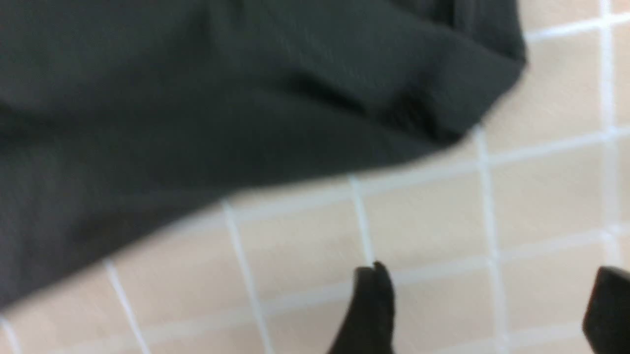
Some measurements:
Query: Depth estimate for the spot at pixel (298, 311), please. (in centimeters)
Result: About 21.8 cm.
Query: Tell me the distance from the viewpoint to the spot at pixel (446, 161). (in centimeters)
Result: About 19.3 cm.
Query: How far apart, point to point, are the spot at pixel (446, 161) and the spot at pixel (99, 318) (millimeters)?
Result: About 174 mm.
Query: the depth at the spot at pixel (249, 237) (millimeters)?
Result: About 202 mm.
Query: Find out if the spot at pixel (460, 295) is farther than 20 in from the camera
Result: No.
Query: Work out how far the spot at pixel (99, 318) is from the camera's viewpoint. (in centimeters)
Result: About 20.9 cm.
